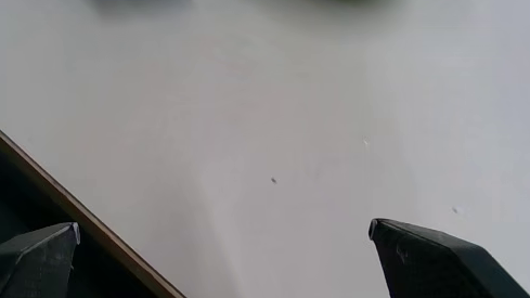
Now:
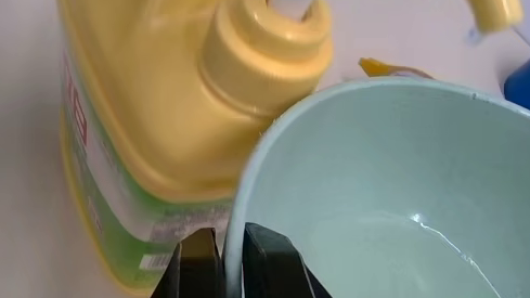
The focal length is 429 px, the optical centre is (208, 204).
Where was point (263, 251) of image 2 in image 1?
on the gripper
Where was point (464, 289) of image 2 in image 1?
out of view
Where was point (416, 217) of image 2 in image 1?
out of view
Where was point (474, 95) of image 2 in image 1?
out of view
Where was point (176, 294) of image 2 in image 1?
on the gripper
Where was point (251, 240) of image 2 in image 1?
on the gripper
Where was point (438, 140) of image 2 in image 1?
out of view
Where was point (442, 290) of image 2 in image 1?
out of view
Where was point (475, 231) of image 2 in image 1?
out of view
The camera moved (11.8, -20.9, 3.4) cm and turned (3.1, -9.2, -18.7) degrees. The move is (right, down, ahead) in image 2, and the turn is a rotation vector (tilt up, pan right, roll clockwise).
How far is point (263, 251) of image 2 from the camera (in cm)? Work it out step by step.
In image 1: it moves with the camera, so can't triangulate
Depth: about 7.5 cm
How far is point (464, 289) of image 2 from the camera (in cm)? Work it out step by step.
In image 1: out of view, so can't triangulate
Depth: about 14.4 cm
